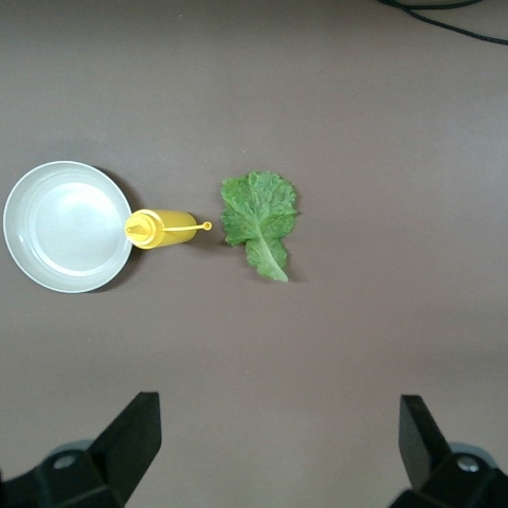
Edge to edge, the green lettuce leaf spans 105 mm.
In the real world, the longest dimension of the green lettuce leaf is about 149 mm.
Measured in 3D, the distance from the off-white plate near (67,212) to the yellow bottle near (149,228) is 240 mm.
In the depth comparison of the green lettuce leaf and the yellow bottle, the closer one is the yellow bottle.
